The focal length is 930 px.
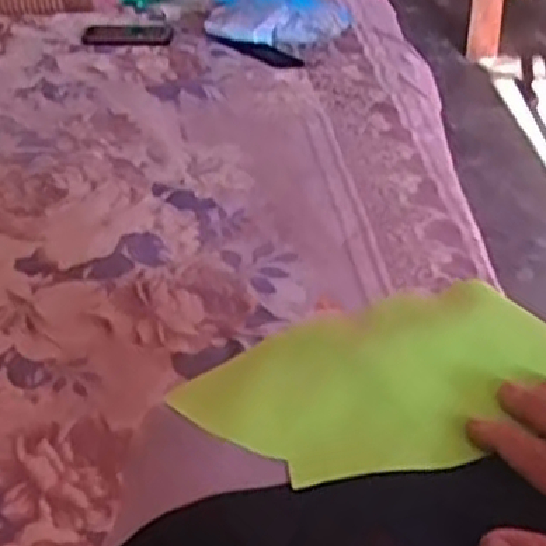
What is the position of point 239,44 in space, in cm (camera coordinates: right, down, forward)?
(-5.0, -33.9, 139.5)

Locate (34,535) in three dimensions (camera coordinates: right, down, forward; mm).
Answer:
(-179, 197, 705)

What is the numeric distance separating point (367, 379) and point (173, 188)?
672 millimetres

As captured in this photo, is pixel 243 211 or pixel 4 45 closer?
pixel 243 211

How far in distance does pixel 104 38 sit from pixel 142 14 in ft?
0.297

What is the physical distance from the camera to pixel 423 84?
1.346 meters

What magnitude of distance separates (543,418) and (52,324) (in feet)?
1.974

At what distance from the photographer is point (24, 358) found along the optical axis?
2.865 feet

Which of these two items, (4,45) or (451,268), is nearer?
(451,268)

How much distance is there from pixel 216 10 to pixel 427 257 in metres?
0.706

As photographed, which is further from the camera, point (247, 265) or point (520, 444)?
point (247, 265)

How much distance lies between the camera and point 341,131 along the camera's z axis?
120.3cm

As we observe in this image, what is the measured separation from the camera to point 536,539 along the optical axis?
359mm

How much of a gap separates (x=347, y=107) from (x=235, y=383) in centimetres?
85.2

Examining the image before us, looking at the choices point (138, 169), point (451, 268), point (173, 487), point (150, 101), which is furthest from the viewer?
point (150, 101)

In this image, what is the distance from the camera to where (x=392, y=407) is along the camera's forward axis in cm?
43.6

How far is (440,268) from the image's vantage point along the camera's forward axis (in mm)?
958

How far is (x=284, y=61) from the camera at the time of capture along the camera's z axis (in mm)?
1359

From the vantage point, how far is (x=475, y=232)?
1027 mm

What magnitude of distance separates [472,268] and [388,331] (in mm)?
535

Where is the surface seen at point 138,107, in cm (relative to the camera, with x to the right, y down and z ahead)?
(-18.0, -22.2, 126.4)

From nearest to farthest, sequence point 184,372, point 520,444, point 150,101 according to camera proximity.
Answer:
point 520,444 → point 184,372 → point 150,101

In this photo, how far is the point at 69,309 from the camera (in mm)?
920
